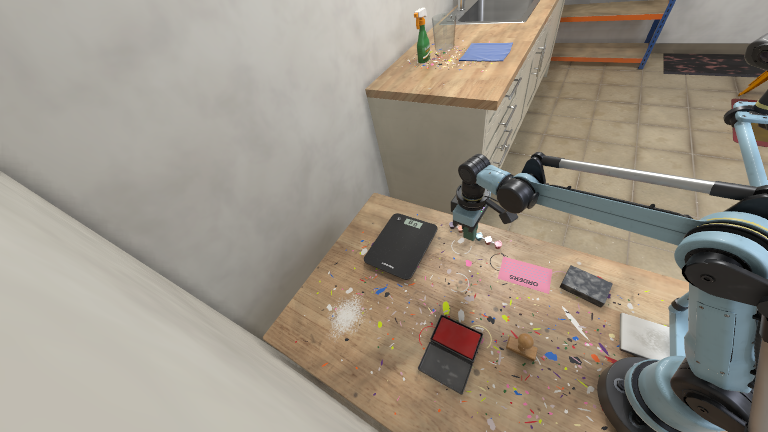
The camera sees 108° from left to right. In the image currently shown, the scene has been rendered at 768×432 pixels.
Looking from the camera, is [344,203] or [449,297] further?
[344,203]

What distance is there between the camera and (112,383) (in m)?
0.076

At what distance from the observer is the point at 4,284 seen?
0.090 meters

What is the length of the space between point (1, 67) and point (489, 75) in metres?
1.386

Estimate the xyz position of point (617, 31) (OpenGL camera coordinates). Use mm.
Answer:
(2327, 1839, -2815)

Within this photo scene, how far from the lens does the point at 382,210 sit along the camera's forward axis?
1037mm

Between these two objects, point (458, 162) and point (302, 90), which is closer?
point (302, 90)

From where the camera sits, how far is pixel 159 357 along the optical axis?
0.122m

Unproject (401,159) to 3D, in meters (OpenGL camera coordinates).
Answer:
(0.098, 0.317, -1.586)

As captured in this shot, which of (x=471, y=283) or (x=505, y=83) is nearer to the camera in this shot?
(x=471, y=283)

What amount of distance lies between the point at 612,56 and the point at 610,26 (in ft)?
1.255

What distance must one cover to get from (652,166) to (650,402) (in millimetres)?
2056

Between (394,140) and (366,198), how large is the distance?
370mm

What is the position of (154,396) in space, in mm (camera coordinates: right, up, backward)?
(-69, -54, -85)

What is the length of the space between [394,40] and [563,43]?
2669 mm

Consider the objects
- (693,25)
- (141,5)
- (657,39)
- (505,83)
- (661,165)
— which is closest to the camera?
(141,5)

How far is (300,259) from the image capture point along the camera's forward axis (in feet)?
4.281

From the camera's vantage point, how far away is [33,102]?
53.2cm

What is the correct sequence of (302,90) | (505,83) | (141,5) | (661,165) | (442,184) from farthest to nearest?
(661,165) > (442,184) > (505,83) > (302,90) > (141,5)

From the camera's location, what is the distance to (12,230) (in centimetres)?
16.2

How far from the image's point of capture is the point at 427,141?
4.587 ft

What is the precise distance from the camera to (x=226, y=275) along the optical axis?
99.3 centimetres

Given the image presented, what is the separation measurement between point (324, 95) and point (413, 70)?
0.514m
